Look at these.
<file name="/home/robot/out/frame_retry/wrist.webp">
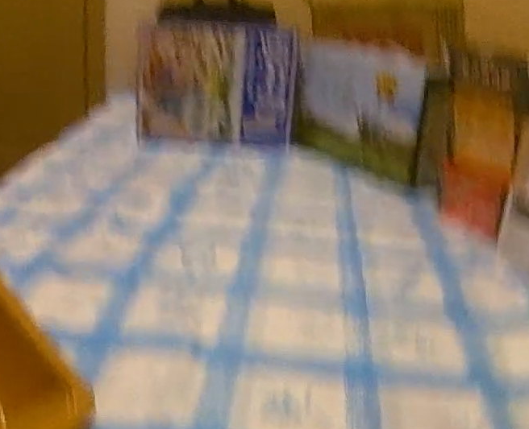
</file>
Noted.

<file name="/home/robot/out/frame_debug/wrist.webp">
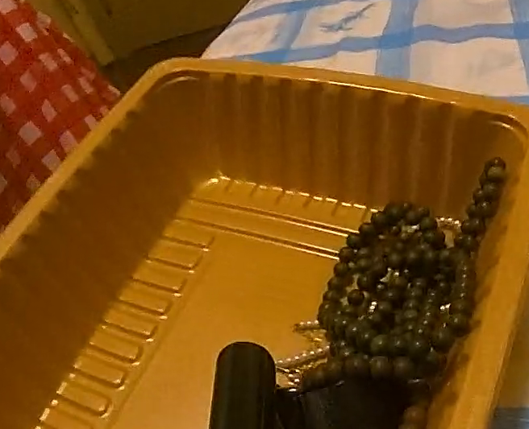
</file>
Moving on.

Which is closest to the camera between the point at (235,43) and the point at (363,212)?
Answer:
The point at (363,212).
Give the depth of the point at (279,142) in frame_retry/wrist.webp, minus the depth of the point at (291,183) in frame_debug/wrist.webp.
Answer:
764 millimeters.
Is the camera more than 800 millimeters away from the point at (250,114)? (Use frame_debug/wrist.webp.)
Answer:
Nope.
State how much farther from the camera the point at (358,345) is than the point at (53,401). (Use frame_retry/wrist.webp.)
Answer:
147 millimeters.
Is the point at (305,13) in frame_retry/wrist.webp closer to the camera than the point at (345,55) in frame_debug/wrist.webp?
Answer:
Nope.
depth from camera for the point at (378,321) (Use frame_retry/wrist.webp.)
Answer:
551 millimeters.
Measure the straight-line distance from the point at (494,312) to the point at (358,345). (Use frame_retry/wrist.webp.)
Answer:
176 millimeters.
